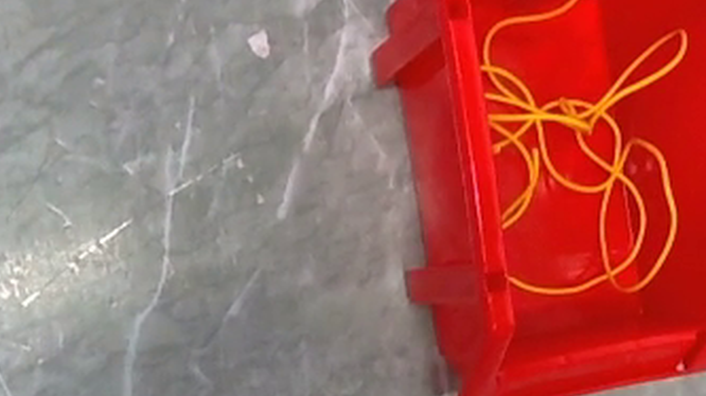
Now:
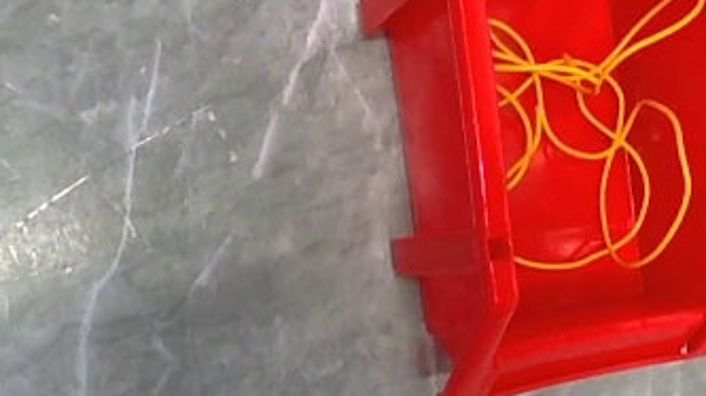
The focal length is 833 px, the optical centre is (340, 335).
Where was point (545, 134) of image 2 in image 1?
[547, 170]
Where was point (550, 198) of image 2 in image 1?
[552, 228]
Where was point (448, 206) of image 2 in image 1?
[453, 241]
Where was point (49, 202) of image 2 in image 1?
[97, 244]
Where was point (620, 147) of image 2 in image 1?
[617, 179]
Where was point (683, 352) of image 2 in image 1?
[679, 369]
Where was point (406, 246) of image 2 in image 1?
[418, 276]
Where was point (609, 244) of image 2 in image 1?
[608, 270]
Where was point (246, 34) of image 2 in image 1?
[270, 89]
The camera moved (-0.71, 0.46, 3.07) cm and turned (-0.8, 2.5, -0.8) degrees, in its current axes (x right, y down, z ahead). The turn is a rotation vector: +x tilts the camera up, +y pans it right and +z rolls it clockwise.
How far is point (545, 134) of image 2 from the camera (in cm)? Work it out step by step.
Match in image 1: (547, 170)
Lens distortion: small
With the camera's turn undone = (547, 170) rotated by (0.8, -2.5, 0.8) degrees = (512, 162)
Disparity in x = 512 - 545 = -33 px
Pixels from centre = 512 - 340 = 172 px
Depth = (focal length × move right - pixels from centre × move ahead) / disparity = (833 × (-0.71) - 172 × 3.07) / (-33) = (-591.43 - 528.04) / (-33) = -1119.47 / (-33) = 33.9 cm
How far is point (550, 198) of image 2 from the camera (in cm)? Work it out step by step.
Match in image 1: (552, 228)
Lens distortion: small
With the camera's turn undone = (552, 228) rotated by (0.8, -2.5, 0.8) degrees = (516, 220)
Disparity in x = 516 - 550 = -34 px
Pixels from centre = 516 - 340 = 176 px
Depth = (focal length × move right - pixels from centre × move ahead) / disparity = (833 × (-0.71) - 176 × 3.07) / (-34) = (-591.43 - 540.32) / (-34) = -1131.75 / (-34) = 33.3 cm
